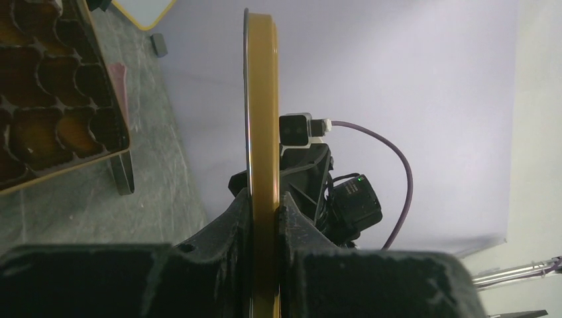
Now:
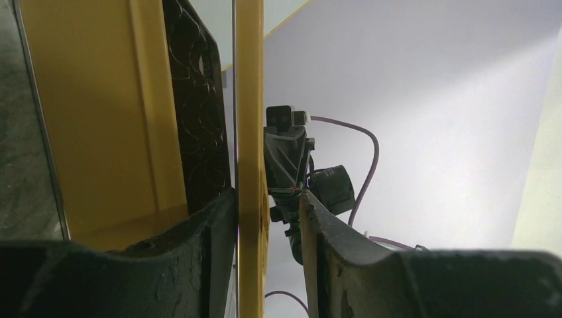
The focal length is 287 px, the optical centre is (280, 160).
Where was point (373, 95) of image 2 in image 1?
[324, 36]
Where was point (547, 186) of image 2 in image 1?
[538, 105]
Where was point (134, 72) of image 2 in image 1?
out of view
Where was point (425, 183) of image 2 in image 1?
[399, 121]
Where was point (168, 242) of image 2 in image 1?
on the gripper
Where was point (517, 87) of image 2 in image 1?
out of view
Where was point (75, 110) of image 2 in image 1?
out of view
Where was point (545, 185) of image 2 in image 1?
[537, 104]
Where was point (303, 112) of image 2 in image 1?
moved
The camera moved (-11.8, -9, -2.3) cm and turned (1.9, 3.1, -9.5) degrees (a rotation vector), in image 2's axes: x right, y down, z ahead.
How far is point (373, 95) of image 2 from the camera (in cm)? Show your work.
Same point in image 1: (324, 36)
Lens distortion: small
Corrected for the turn = (324, 36) rotated by (-1.9, -3.1, 9.5) degrees = (326, 56)
Shift in x = 326 − 373 = -47 px
Pixels from centre = 326 − 280 = 46 px
Depth = (focal length × move right − pixels from centre × move ahead) ÷ shift = (287 × (-11.8) − 46 × (-2.3)) ÷ (-47) = (-3386.6 − (-105.8)) ÷ (-47) = -3280.8 ÷ (-47) = 69.8 cm
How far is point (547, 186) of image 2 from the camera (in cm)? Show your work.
Same point in image 1: (538, 105)
Lens distortion: small
Corrected for the turn = (538, 105) rotated by (-1.9, -3.1, 9.5) degrees = (515, 157)
Shift in x = 515 − 547 = -32 px
Pixels from centre = 515 − 280 = 235 px
Depth = (focal length × move right − pixels from centre × move ahead) ÷ shift = (287 × (-11.8) − 235 × (-2.3)) ÷ (-32) = (-3386.6 − (-540.5)) ÷ (-32) = -2846.1 ÷ (-32) = 88.9 cm
